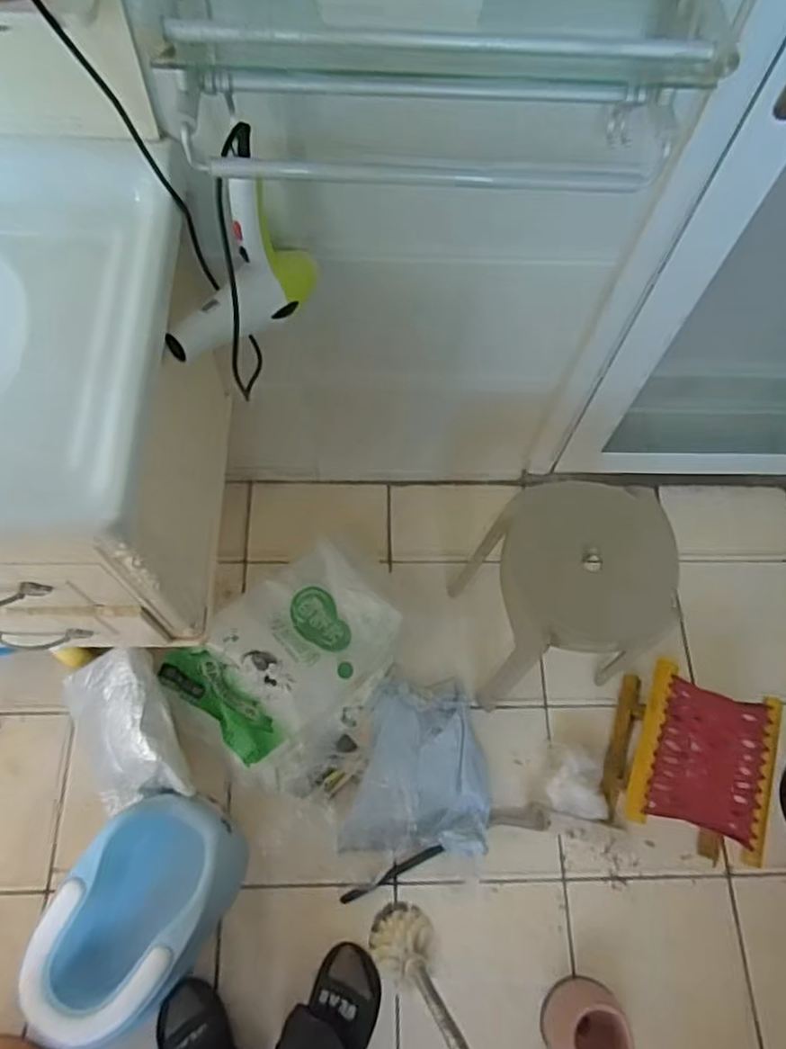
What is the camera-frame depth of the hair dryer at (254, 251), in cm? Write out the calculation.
Opposite edges: (250, 125), (179, 361)
Physical size parallel to the image plane ≈ 28.1 cm
Size in pixels = √((250 - 179)² + (361 - 125)²) = 246 px
Focal length ≈ 690 px
Depth = focal length × physical size / size in pixels = 690 × 28.1 / 246 = 78.8 cm
